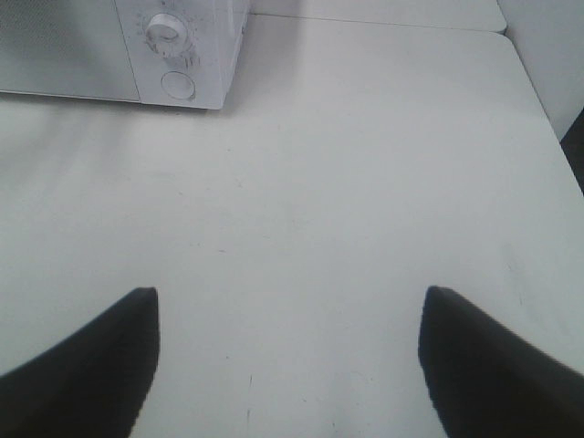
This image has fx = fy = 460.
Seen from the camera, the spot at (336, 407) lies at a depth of 0.336 m.
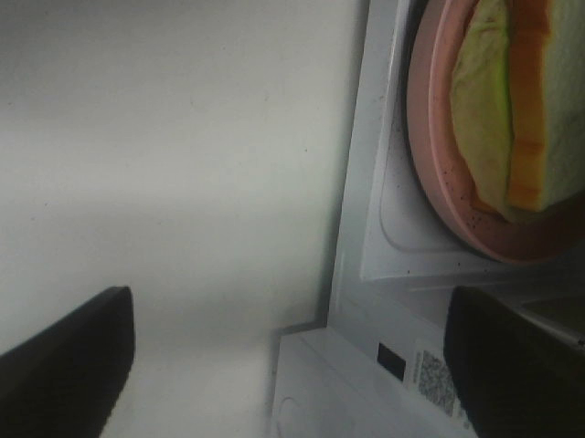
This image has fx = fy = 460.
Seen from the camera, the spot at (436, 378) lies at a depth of 0.183 m.
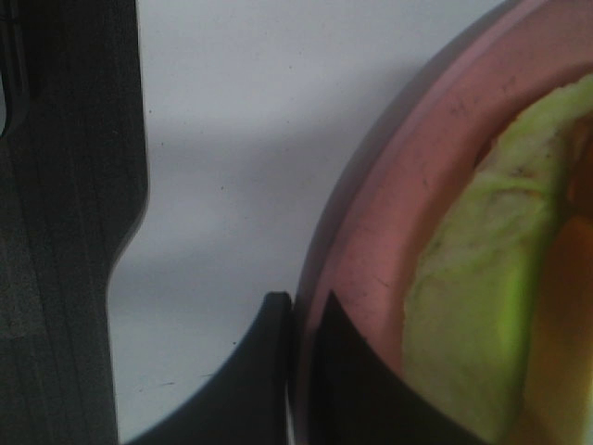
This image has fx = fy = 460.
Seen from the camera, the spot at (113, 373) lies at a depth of 0.266 m.
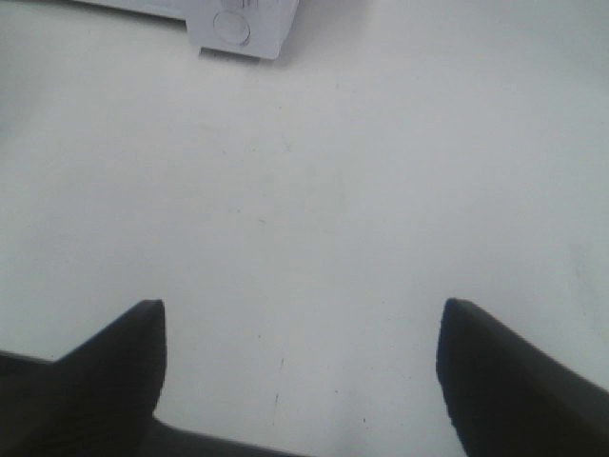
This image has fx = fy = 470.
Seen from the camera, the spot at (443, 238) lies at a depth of 0.402 m.
